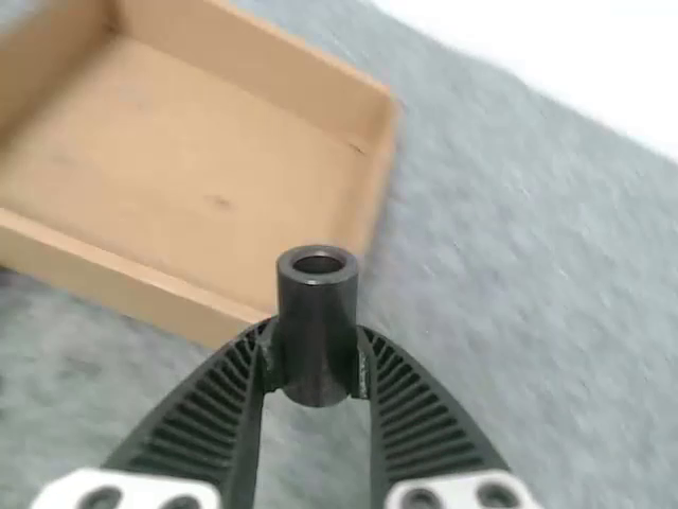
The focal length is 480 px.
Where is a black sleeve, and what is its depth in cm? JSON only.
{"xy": [316, 323], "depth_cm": 11.2}
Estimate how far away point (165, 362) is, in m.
0.185
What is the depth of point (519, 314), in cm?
30.3
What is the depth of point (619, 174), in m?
0.448
